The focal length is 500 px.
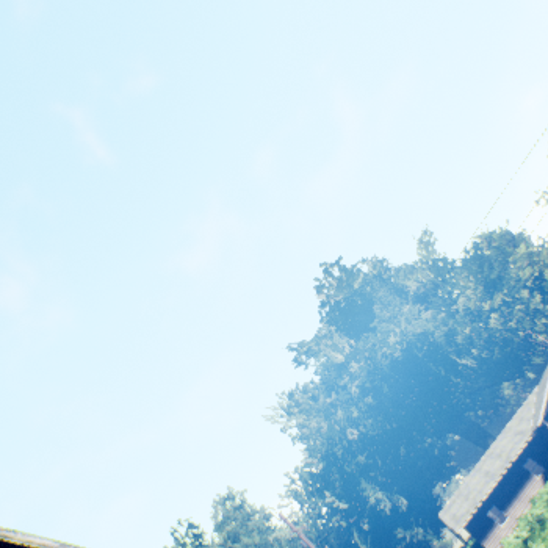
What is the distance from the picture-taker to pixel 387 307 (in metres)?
63.5

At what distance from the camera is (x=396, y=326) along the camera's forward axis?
57.6 metres

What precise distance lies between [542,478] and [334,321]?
38.4 meters

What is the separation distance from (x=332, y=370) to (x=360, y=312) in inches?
368

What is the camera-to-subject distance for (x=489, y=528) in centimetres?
3638

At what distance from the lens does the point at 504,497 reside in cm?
3701

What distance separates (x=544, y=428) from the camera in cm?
3834

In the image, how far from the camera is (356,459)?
53.1m

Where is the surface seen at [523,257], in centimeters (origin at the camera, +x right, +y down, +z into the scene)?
(3325, -206, 6277)

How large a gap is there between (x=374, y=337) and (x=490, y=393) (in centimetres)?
1932

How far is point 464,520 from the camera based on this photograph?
36.4 metres

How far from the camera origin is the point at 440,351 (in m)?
52.5

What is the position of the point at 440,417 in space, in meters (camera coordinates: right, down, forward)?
(20.33, 17.44, 56.60)

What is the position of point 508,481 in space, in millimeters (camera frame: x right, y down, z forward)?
(19540, 17306, 37476)

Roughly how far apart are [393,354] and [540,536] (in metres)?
31.7

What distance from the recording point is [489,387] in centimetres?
6339
